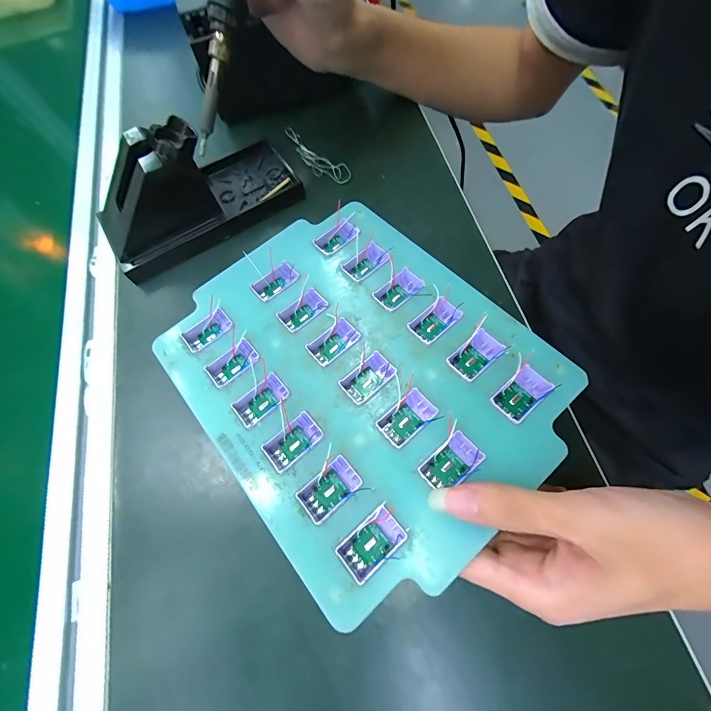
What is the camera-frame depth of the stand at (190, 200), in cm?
27.0
